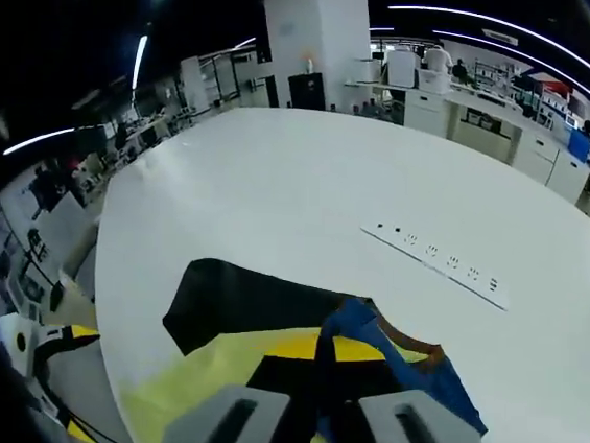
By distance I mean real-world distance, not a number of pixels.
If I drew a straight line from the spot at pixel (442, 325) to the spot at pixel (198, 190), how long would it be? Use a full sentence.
distance from the spot at pixel (442, 325) to the spot at pixel (198, 190) is roughly 656 mm
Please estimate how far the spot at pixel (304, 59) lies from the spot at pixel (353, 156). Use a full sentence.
The straight-line distance between the spot at pixel (304, 59) and the spot at pixel (353, 156) is 2241 mm.
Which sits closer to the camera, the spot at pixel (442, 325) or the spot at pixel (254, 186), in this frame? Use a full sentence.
Weighing the spot at pixel (442, 325) against the spot at pixel (254, 186) for camera distance, the nearer is the spot at pixel (442, 325).
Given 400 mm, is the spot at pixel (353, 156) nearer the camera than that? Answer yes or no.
no
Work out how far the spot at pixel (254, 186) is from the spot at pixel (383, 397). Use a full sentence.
The 3D distance between the spot at pixel (254, 186) and the spot at pixel (383, 397) comes to 546 mm.
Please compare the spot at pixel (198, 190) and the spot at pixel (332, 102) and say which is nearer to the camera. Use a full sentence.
Comparing how far the spot at pixel (198, 190) and the spot at pixel (332, 102) are from the camera, the nearer is the spot at pixel (198, 190).
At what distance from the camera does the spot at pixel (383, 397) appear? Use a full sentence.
The camera depth at the spot at pixel (383, 397) is 52 mm.
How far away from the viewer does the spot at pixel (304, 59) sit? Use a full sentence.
Seen from the camera, the spot at pixel (304, 59) lies at a depth of 2059 mm.
